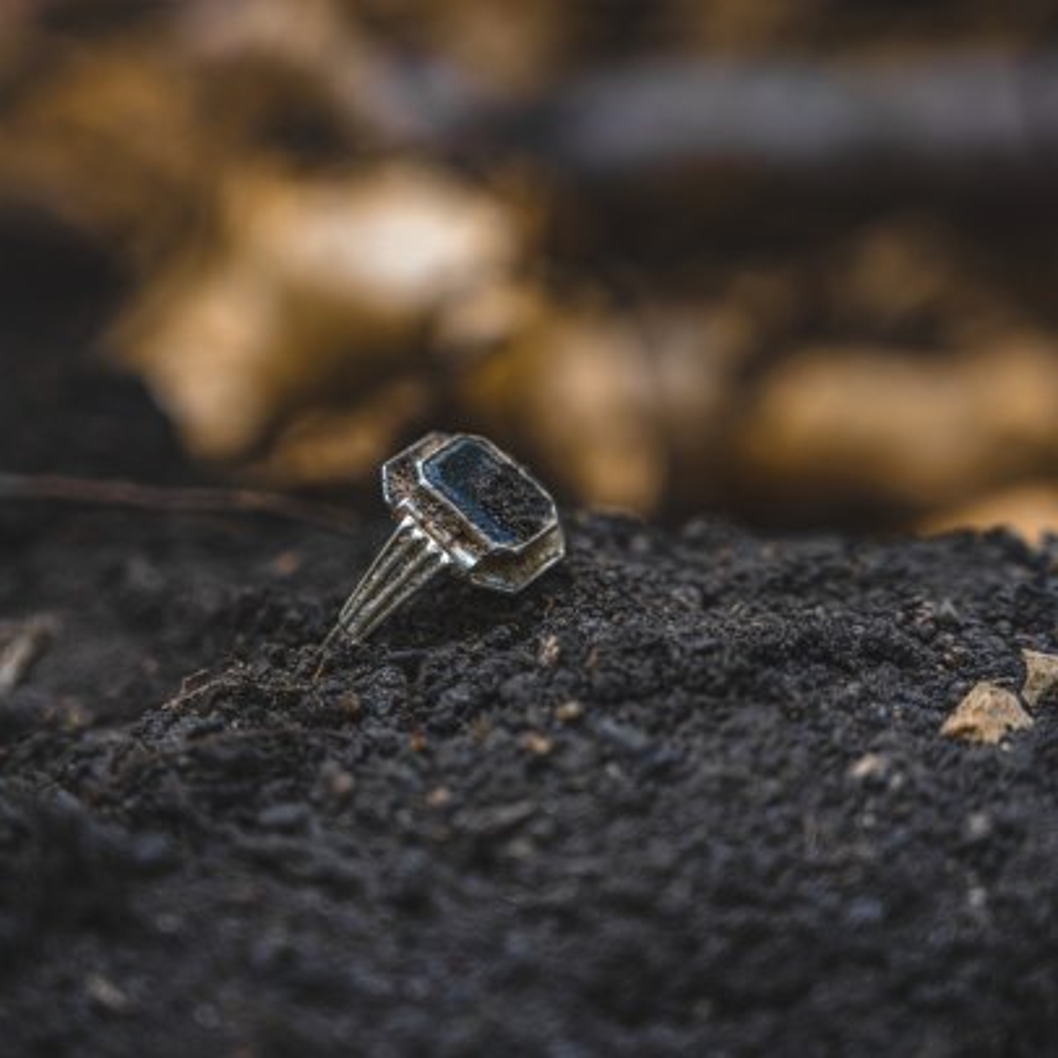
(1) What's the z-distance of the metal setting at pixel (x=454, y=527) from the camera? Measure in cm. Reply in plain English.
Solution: From the viewpoint of this photo, the metal setting at pixel (x=454, y=527) is 19.7 cm away.
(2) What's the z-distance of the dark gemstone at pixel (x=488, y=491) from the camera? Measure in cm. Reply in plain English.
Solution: From the viewpoint of this photo, the dark gemstone at pixel (x=488, y=491) is 19.9 cm away.
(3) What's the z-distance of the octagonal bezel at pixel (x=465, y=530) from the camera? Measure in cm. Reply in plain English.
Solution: From the viewpoint of this photo, the octagonal bezel at pixel (x=465, y=530) is 19.6 cm away.
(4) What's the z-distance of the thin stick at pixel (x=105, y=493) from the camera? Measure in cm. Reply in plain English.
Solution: From the viewpoint of this photo, the thin stick at pixel (x=105, y=493) is 26.3 cm away.
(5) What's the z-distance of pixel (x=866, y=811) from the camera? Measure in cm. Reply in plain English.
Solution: From the viewpoint of this photo, pixel (x=866, y=811) is 17.6 cm away.
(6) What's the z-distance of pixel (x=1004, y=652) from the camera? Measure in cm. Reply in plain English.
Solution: From the viewpoint of this photo, pixel (x=1004, y=652) is 19.5 cm away.
